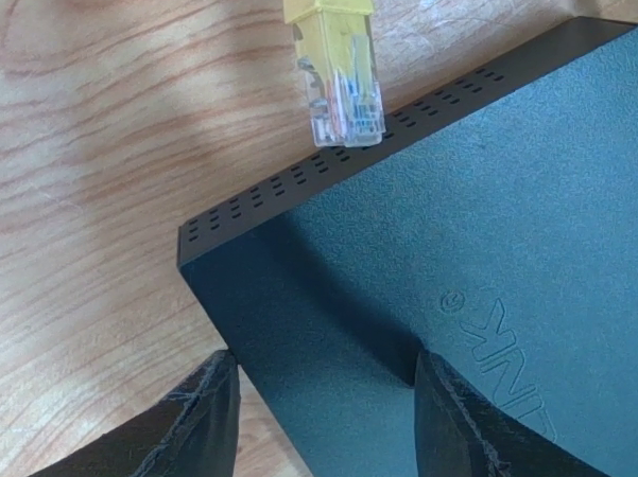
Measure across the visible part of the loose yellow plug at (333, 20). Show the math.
Actual size ≈ 1.4 cm
Opposite edges: (288, 25), (370, 17)
Size in the image = √((370 - 288)² + (25 - 17)²) = 82 px
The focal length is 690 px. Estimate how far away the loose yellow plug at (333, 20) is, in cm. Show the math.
Distance = focal length · actual size / size in the image = 690 · 1.4 / 82 = 11.8 cm
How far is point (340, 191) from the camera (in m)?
0.131
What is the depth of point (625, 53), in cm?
12.9
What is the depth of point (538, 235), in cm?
14.2
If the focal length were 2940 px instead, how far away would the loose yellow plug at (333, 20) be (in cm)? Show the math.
Distance = focal length · actual size / size in the image = 2940 · 1.4 / 82 = 50.2 cm
